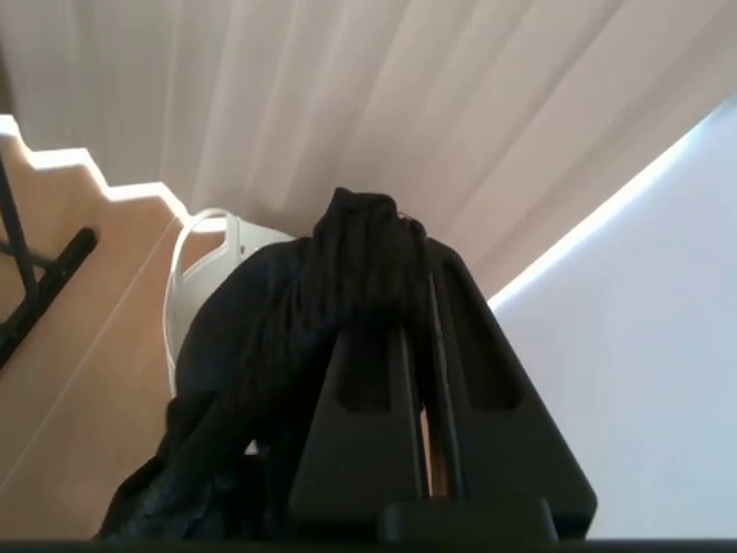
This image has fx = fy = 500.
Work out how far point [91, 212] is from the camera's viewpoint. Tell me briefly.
Somewhere near 116.4 centimeters.

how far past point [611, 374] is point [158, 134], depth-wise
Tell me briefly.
Roughly 34.0 centimeters.

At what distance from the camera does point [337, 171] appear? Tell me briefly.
106.3 centimeters from the camera.

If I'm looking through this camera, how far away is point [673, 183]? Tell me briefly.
Looks like 82.8 centimeters.

